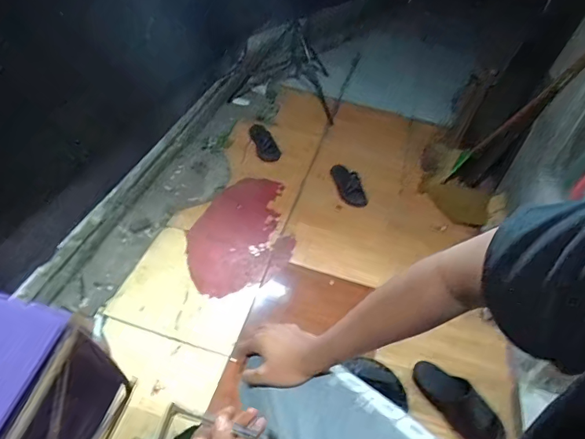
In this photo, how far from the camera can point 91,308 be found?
1285mm

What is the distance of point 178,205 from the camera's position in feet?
5.379

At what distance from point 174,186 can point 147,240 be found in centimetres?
27.6

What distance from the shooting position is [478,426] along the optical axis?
112.6 cm

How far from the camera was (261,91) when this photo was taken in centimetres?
234.8

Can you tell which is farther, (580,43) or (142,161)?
(142,161)

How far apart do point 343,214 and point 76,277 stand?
0.941 meters

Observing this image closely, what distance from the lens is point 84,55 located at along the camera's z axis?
5.750ft

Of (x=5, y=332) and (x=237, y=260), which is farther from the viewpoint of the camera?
(x=237, y=260)

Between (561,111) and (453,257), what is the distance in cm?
108.4

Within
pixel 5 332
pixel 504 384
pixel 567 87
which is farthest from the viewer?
pixel 567 87

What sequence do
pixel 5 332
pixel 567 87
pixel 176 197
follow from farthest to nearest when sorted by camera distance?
pixel 176 197, pixel 567 87, pixel 5 332

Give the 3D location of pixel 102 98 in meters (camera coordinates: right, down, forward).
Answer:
(-0.825, -0.524, 1.898)

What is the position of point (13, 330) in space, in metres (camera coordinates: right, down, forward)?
(-0.326, 0.129, 0.510)

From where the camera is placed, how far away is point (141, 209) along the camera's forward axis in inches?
60.20

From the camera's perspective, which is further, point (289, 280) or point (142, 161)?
point (142, 161)

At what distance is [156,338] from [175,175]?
0.721 metres

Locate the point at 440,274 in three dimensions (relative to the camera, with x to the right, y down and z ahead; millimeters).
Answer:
(161, 60, 478)

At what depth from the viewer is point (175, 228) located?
1537mm

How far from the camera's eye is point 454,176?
1.681 metres

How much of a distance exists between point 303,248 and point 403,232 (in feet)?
1.391

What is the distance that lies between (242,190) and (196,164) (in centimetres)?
26.0

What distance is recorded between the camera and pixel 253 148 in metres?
1.863
